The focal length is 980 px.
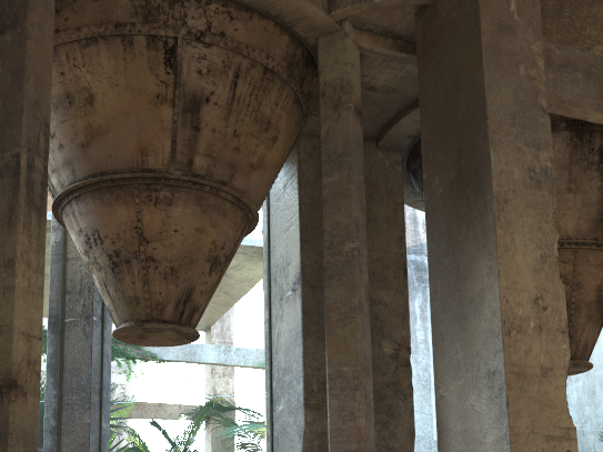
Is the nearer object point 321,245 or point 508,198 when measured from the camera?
point 508,198

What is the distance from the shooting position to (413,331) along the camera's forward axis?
4960 cm

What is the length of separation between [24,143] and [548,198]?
4.16m

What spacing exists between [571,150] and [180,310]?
4588 millimetres

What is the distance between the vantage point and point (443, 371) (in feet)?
26.5

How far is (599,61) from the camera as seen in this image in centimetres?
998

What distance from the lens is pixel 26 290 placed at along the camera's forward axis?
7.57m

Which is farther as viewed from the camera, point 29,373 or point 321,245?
point 321,245

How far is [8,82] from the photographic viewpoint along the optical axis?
26.9 ft

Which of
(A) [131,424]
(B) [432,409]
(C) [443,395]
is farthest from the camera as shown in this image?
(A) [131,424]

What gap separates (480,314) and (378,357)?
3.34 meters

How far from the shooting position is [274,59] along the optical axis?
9532mm

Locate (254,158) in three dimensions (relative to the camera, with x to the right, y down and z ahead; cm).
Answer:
(-44, -63, 960)

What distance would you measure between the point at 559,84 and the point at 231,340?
150 ft

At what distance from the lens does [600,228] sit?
35.4 ft

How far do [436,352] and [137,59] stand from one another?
3.67m

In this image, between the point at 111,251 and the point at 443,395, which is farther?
the point at 111,251

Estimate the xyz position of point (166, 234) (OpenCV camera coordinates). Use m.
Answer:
(-1.23, 0.10, 9.14)

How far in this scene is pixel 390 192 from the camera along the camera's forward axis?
11719 millimetres

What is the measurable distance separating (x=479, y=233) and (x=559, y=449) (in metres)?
1.84

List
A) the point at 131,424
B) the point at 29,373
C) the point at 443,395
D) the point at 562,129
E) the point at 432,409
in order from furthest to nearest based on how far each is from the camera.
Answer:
1. the point at 131,424
2. the point at 432,409
3. the point at 562,129
4. the point at 443,395
5. the point at 29,373

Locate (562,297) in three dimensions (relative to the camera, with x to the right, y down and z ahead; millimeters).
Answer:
(2077, 555, 7669)

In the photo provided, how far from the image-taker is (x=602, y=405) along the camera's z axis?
186 ft
